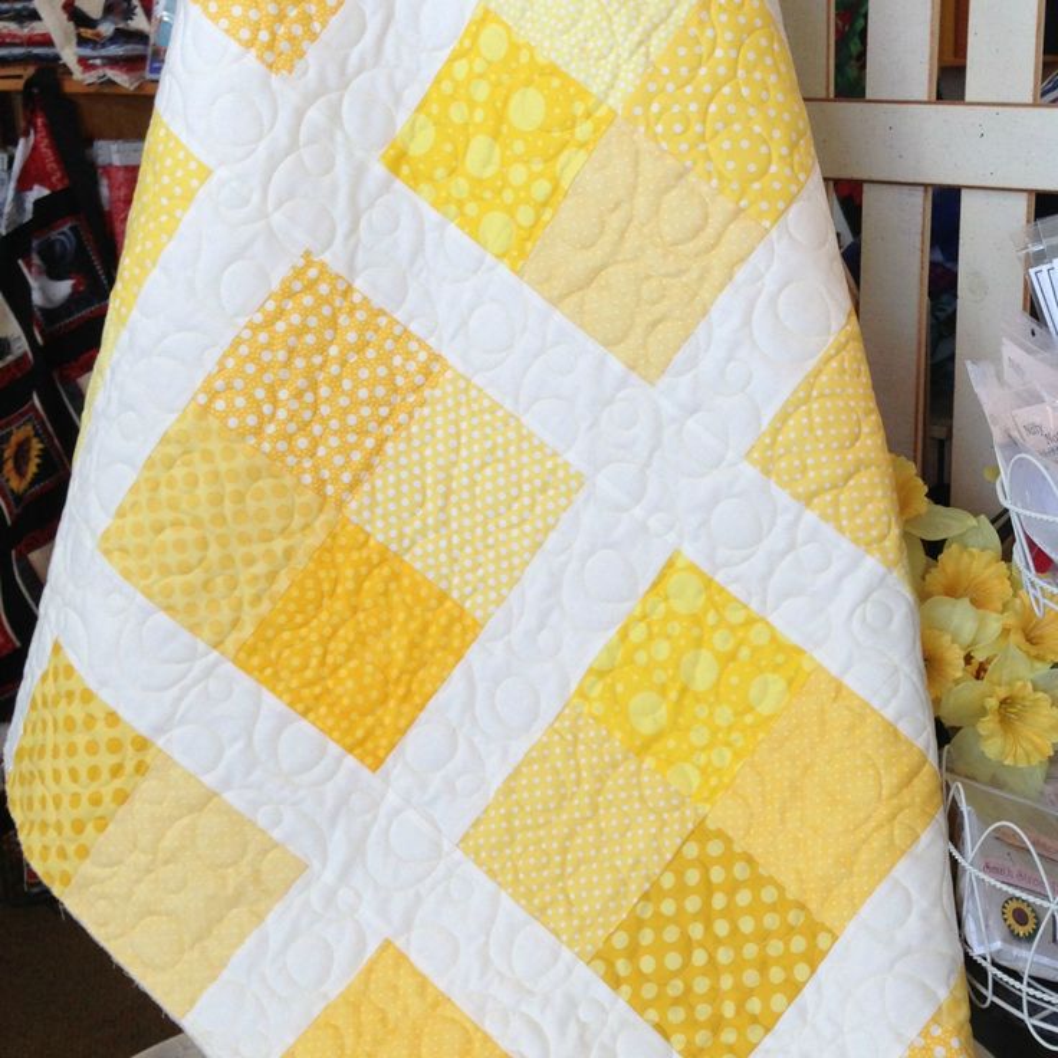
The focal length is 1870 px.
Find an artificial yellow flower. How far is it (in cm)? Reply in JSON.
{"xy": [969, 578], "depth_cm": 122.5}
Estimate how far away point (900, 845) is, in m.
1.12
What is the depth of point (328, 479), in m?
1.14
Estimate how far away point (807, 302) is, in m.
1.12
